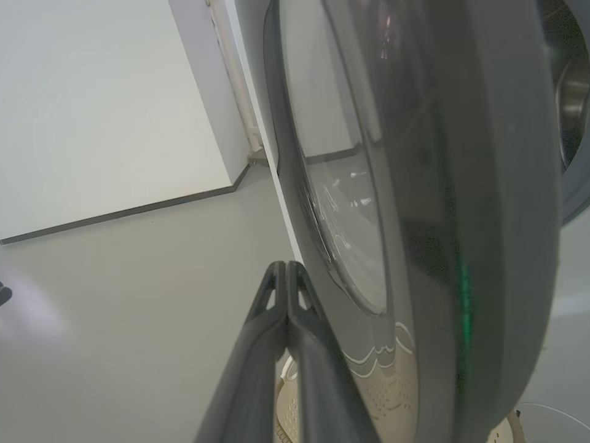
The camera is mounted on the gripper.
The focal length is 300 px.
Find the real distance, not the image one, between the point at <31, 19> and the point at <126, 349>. 1.65 m
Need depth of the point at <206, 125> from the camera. 1.74 m
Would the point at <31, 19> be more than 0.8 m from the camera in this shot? Yes
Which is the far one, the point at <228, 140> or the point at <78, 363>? The point at <228, 140>
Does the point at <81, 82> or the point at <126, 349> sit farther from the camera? The point at <81, 82>
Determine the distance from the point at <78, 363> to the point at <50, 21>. 1.57 m
